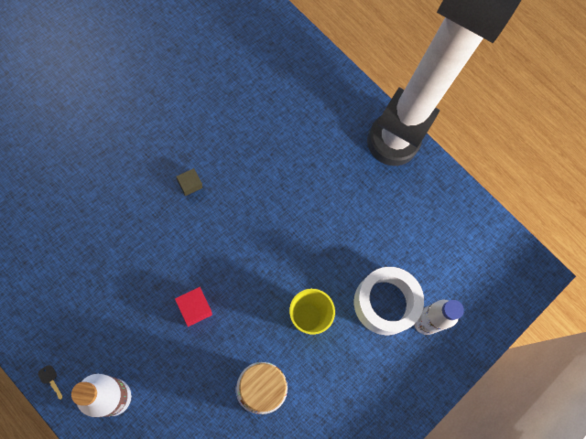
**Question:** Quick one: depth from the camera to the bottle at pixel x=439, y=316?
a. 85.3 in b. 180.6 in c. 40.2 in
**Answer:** c. 40.2 in

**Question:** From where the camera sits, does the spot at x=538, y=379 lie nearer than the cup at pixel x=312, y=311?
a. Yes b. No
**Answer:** b. No

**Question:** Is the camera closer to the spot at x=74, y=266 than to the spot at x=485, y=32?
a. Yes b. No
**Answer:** b. No

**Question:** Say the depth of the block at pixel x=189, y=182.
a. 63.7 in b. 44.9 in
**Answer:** b. 44.9 in

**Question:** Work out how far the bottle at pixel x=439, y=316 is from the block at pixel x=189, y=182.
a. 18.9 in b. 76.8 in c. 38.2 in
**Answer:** a. 18.9 in

